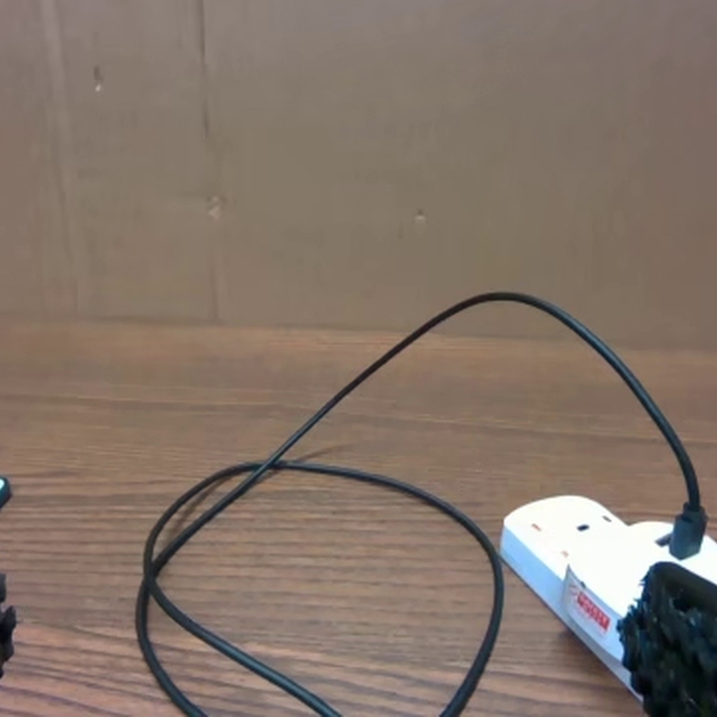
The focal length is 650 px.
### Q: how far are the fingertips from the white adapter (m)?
0.232 m

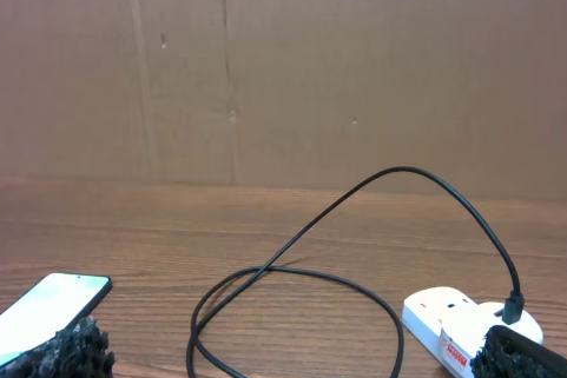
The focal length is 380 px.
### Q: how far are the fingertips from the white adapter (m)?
0.235 m

